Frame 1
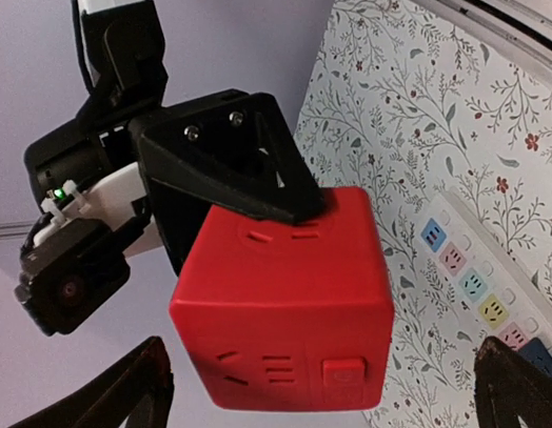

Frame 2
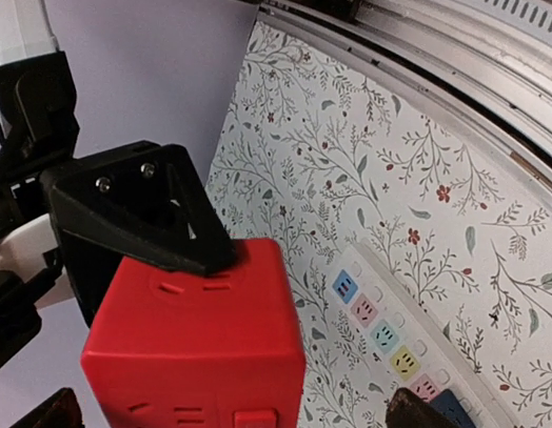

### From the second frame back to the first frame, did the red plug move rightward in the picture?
yes

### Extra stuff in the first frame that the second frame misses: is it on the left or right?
left

